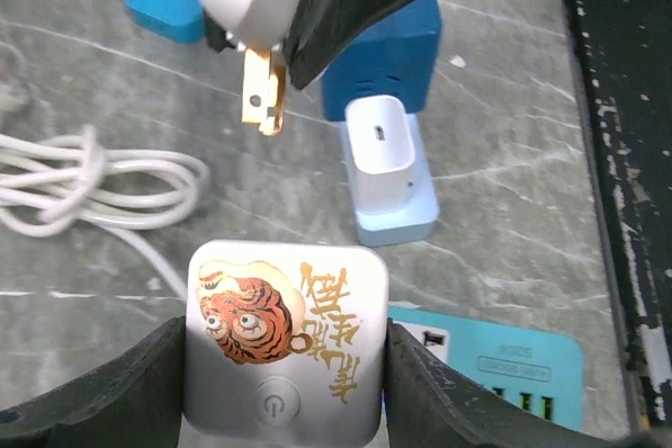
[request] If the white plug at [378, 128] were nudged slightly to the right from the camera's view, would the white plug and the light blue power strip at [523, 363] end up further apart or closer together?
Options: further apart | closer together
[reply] closer together
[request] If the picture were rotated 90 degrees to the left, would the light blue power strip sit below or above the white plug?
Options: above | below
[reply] above
